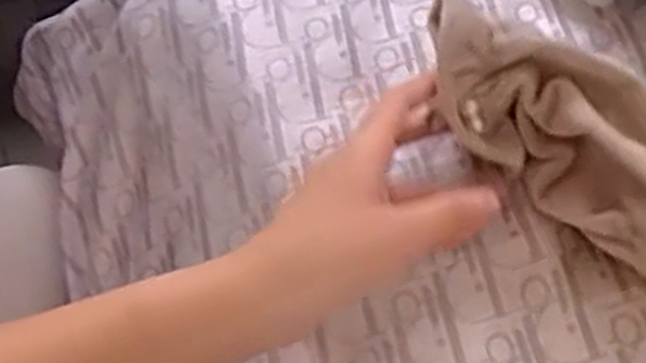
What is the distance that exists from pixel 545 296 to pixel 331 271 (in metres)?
0.14

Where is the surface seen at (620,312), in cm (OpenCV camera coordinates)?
(14.2, 6.2, 50.5)

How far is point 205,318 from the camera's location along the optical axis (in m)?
0.41

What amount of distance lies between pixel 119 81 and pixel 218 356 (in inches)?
9.55

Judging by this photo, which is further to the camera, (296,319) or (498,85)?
(498,85)

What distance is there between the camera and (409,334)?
49.5 cm

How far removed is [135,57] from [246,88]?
80 mm

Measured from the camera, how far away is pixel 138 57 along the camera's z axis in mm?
593

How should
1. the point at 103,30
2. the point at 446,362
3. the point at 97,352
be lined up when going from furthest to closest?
1. the point at 103,30
2. the point at 446,362
3. the point at 97,352

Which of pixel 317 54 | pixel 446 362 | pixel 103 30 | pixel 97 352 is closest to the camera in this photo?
pixel 97 352

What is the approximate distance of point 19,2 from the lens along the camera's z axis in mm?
878

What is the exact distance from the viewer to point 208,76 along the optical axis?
56.8 cm

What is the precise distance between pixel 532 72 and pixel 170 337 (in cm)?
22.0

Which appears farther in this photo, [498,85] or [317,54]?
[317,54]

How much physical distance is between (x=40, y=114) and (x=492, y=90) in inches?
14.06

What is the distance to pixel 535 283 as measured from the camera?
51.0cm

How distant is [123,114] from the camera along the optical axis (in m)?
0.59

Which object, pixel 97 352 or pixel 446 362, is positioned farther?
pixel 446 362

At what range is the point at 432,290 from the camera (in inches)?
19.94

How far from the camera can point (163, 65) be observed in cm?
58.2

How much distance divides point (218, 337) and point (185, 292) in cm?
2.4

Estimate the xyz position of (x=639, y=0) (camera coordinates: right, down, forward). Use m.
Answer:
(0.186, -0.107, 0.602)

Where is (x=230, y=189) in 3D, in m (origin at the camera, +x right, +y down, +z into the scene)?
(-0.050, 0.004, 0.542)
